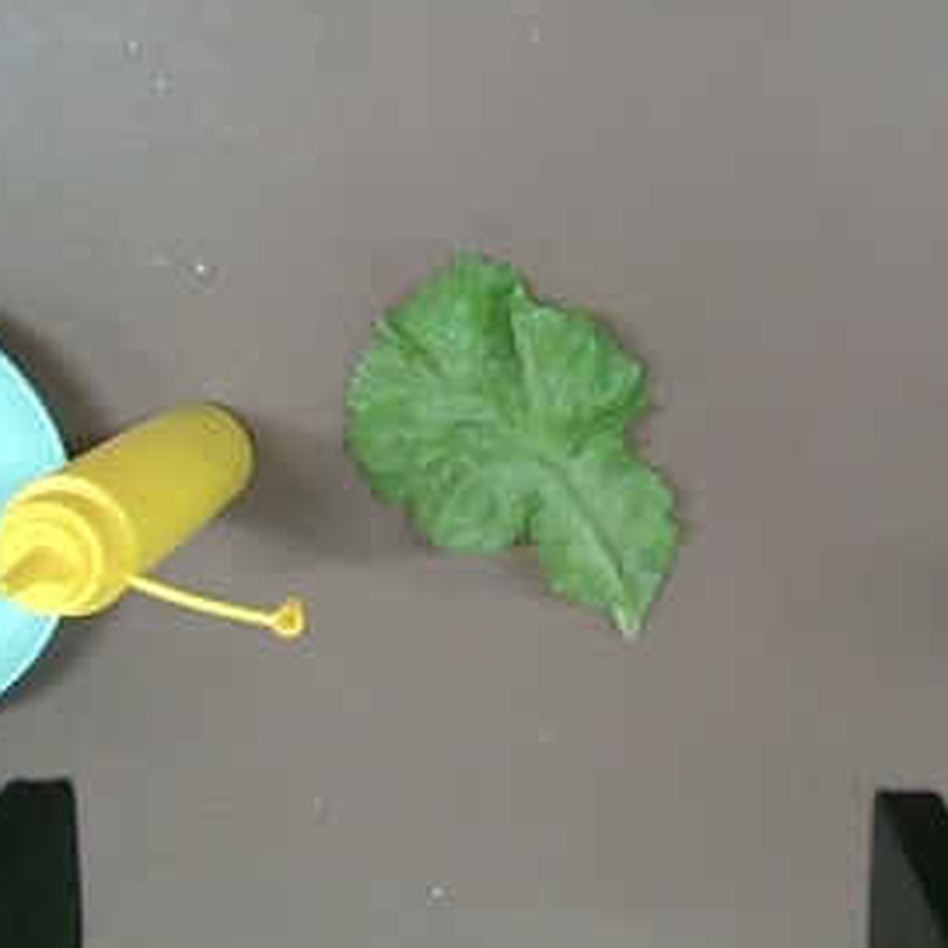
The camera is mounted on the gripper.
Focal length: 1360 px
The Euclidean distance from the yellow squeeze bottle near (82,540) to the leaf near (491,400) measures 7.1 in.
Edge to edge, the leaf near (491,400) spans 5.5 in.
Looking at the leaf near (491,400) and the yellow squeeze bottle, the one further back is the leaf.
